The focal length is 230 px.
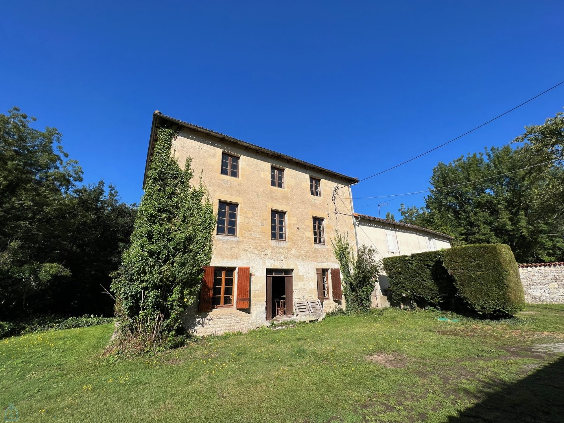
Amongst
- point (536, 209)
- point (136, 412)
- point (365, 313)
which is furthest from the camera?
point (536, 209)

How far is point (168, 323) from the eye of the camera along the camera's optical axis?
786cm

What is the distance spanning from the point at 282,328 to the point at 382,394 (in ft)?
21.5

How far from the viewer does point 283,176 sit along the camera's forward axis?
13.4 metres

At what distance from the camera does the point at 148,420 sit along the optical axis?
3.68m

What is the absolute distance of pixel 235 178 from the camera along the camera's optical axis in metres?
11.5

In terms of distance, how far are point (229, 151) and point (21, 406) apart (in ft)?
33.5

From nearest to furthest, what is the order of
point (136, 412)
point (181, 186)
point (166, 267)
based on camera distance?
point (136, 412) → point (166, 267) → point (181, 186)

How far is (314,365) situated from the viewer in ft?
18.7

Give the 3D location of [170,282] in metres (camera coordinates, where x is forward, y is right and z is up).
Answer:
(8.16, -3.94, -2.50)

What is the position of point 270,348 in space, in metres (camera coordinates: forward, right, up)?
(7.30, -0.36, -4.29)

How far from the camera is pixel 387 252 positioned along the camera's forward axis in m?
16.0

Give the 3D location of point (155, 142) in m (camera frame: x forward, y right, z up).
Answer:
(11.00, -5.99, 3.29)

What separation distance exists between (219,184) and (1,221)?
38.5 ft

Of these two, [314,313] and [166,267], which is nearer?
[166,267]

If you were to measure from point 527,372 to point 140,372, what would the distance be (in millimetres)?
8558

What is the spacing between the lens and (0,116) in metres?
13.2

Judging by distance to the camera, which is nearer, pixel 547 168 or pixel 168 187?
pixel 168 187

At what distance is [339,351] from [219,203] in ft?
25.0

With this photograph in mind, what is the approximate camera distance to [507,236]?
22.1 m

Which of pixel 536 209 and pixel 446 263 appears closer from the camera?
pixel 446 263

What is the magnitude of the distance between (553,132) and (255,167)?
17.3m

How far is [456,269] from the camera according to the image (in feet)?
35.7
